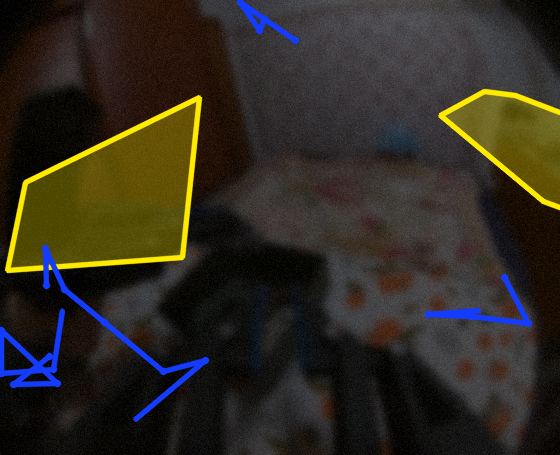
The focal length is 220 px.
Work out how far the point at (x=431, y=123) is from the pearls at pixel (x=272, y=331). 1989 mm
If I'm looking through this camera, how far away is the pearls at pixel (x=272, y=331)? 179 mm
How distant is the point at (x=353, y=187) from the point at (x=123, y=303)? 1026 mm
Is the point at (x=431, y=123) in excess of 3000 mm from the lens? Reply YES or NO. NO
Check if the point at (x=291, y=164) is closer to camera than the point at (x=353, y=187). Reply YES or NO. NO
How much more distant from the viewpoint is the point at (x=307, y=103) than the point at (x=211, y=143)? 574 mm
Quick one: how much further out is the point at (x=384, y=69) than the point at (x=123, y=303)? 945 mm
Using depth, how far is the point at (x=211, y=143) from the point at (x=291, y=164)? 509 mm
